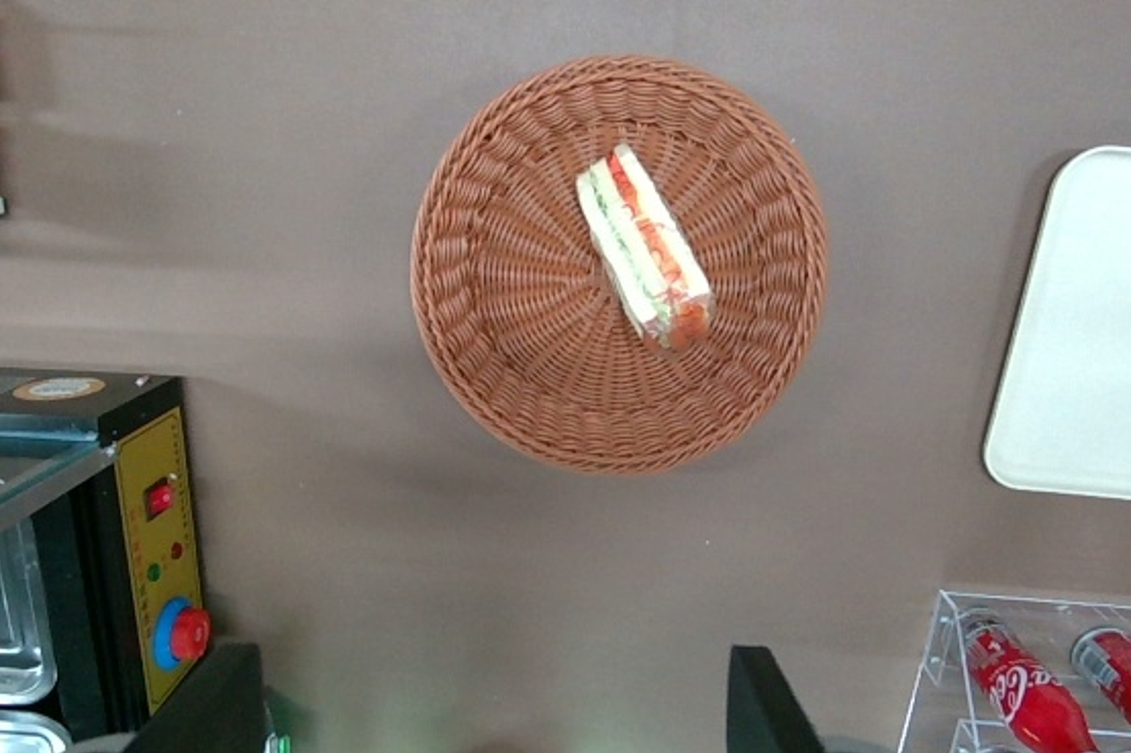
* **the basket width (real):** 29 cm
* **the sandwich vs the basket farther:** the basket
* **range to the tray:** 61 cm
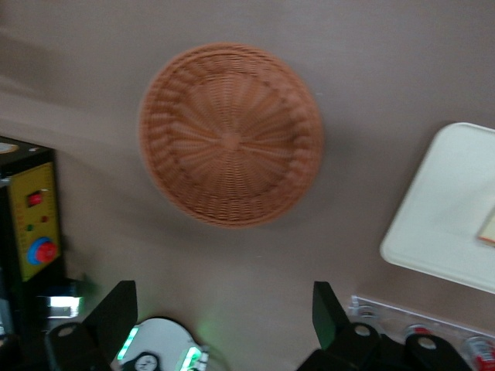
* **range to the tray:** 50 cm
